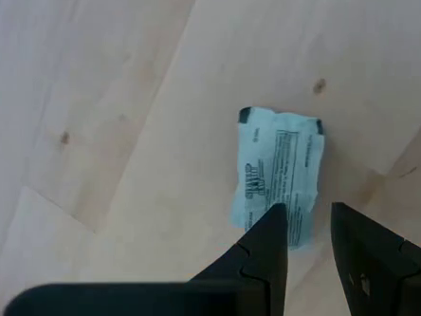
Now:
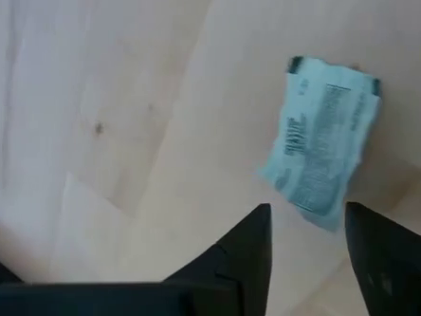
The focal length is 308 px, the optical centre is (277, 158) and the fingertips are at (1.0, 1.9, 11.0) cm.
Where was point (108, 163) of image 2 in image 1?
[72, 176]
